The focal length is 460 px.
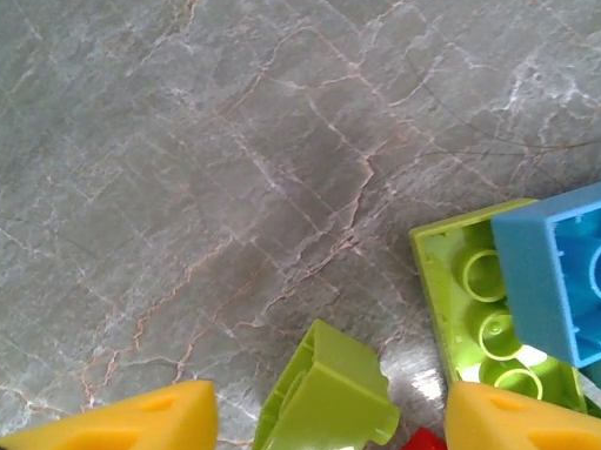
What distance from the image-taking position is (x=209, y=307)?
12.9 cm

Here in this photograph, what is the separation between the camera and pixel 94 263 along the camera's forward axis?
12.9 centimetres

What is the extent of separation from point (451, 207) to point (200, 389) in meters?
0.08

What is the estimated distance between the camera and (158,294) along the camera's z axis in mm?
129

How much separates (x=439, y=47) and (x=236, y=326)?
92mm

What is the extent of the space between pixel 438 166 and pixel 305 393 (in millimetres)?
67

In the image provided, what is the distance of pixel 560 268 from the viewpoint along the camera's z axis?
0.09 metres

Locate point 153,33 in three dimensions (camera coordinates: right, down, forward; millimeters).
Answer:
(-38, -50, 122)

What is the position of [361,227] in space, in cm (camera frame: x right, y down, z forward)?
(1.7, 0.1, 12.5)

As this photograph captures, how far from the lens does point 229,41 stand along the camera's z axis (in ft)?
0.40

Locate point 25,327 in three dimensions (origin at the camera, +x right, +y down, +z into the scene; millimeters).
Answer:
(-77, 29, 132)

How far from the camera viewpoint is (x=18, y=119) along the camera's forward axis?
0.13 metres

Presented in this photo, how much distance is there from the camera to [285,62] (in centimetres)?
12.1

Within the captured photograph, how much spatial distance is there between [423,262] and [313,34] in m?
0.07

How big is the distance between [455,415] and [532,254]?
0.04 m

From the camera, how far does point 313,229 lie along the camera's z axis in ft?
0.41

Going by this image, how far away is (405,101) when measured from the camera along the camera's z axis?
4.76 inches

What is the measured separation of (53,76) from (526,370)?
0.14 m
